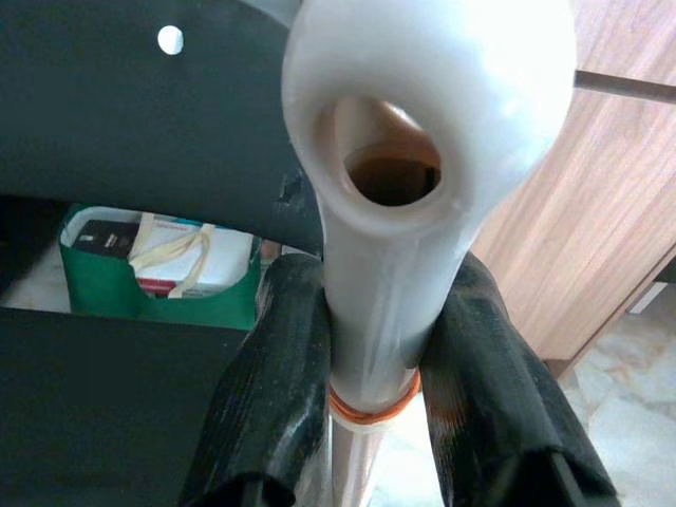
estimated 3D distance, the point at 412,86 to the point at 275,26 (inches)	12.1
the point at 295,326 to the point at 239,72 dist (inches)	12.0
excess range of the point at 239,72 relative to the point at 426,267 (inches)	10.4
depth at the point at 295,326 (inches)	2.7
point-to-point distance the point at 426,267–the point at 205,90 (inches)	12.3
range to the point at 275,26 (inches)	12.8
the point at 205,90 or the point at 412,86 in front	point at 412,86
